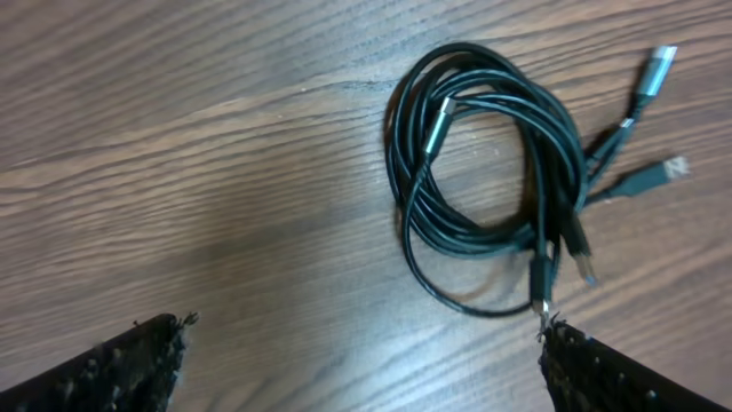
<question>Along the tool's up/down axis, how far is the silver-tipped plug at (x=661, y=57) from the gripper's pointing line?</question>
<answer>up: 56 millimeters</answer>
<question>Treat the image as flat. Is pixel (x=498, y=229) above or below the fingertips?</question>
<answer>above</answer>
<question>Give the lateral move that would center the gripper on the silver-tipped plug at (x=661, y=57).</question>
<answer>right: 170 millimeters</answer>
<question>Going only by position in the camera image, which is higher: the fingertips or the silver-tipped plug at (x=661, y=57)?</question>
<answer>the silver-tipped plug at (x=661, y=57)</answer>
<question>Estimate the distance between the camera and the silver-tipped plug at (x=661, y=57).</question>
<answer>212 millimeters</answer>
